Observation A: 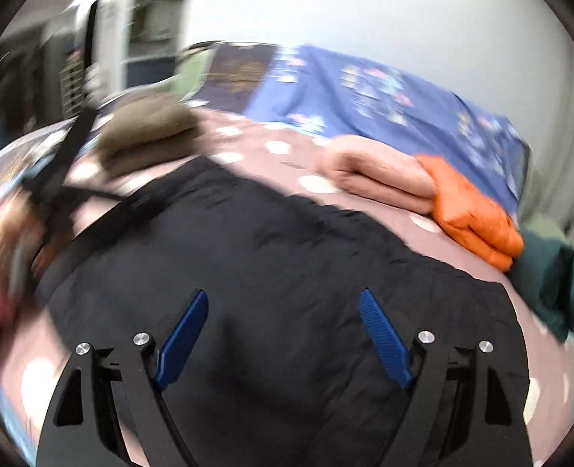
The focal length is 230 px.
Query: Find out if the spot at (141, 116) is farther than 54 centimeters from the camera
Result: no
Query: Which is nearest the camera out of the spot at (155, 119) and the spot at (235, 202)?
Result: the spot at (235, 202)
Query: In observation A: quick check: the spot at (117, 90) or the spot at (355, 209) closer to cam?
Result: the spot at (355, 209)
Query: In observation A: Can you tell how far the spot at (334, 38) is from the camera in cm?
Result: 89.2 centimeters
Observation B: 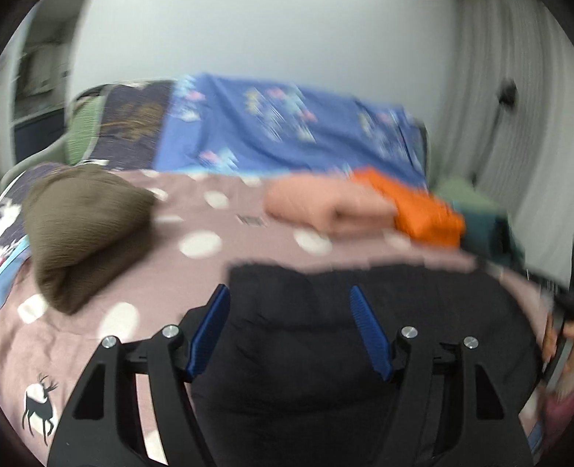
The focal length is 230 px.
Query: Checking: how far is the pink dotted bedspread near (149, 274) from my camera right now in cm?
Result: 28.9 centimeters
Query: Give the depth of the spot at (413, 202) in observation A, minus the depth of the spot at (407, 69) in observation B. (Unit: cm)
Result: -68.9 centimeters
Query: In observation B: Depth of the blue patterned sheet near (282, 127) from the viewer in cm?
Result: 100.0 centimeters
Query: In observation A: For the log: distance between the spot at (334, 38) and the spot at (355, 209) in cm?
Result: 114.9 centimeters
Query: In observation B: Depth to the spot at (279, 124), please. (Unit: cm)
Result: 99.5 centimeters
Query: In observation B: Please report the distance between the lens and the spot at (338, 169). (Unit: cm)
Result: 107.8 centimeters
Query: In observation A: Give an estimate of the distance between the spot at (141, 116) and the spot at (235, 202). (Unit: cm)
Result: 34.8 centimeters
